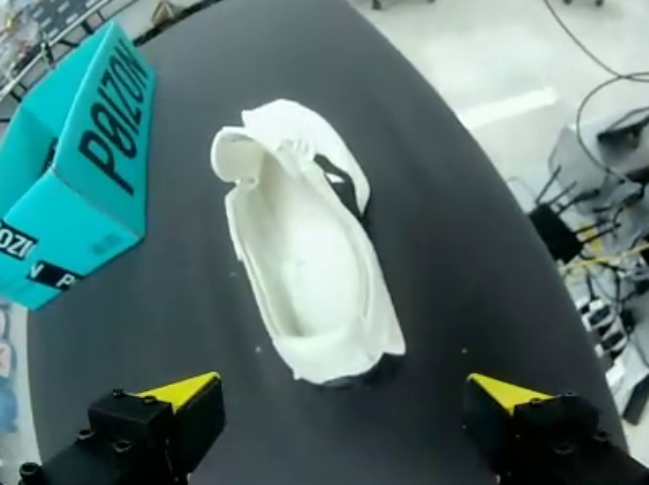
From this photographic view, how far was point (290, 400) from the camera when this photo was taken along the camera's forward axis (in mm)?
266

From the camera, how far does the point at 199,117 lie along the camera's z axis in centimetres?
45.5

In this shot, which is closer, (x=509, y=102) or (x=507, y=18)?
(x=509, y=102)

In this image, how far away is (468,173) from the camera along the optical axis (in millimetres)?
314

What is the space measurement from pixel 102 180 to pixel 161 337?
188 mm

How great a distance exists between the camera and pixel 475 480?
201 millimetres

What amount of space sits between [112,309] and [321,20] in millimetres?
551

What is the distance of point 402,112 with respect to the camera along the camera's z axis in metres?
0.367

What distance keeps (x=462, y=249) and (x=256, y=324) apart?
0.645 ft

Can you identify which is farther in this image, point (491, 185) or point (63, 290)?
point (63, 290)

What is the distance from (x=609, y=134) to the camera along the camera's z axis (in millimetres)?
714

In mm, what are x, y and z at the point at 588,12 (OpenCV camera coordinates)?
(1867, -1712, 1478)

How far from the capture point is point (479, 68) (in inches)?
54.77

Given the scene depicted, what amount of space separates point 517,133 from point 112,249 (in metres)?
1.404

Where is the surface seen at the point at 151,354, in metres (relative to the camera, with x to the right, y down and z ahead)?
(-0.186, 0.117, 0.316)

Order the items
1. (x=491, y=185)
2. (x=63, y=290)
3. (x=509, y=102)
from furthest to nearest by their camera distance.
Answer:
(x=509, y=102)
(x=63, y=290)
(x=491, y=185)

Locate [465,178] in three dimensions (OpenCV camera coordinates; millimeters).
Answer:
(138, -64, 312)

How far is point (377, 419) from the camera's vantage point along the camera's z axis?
0.243 meters

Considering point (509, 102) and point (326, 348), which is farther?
point (509, 102)

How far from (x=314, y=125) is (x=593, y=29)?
2.439 metres

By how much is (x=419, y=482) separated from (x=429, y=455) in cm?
2.5

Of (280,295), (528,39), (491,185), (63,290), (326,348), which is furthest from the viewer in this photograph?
(528,39)

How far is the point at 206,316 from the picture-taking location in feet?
1.045
